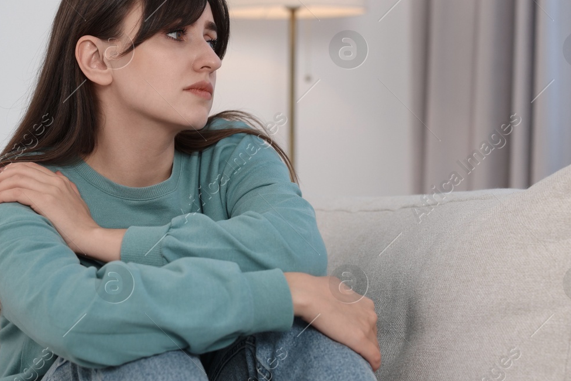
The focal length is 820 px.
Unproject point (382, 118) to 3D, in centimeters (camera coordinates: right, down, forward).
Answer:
(33, -25, 282)

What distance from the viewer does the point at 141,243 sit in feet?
3.29

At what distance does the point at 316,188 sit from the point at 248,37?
545 millimetres

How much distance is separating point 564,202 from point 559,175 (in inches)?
1.4

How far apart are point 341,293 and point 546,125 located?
1.38m

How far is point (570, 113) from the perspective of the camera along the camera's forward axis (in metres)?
2.16

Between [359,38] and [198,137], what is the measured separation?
5.22 ft

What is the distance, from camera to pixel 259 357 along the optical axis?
92 cm

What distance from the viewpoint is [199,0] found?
3.88ft

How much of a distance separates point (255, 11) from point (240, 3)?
17cm

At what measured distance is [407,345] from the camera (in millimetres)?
1015

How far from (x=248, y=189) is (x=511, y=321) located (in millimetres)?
418

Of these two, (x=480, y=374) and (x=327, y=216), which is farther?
(x=327, y=216)

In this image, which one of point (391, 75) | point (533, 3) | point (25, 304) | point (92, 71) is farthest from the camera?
point (391, 75)

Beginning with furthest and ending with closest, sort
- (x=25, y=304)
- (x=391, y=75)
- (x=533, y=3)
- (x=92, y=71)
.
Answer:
(x=391, y=75) → (x=533, y=3) → (x=92, y=71) → (x=25, y=304)

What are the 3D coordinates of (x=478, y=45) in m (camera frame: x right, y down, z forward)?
(0.55, -0.41, 2.38)

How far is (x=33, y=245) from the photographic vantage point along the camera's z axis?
922 millimetres

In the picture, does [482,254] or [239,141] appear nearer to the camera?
[482,254]

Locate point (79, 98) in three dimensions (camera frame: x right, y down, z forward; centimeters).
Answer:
(-31, -14, 120)

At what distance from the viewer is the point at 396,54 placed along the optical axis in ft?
9.24

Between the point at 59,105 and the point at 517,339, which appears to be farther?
the point at 59,105

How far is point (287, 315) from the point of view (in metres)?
0.89

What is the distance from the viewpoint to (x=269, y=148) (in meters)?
1.24
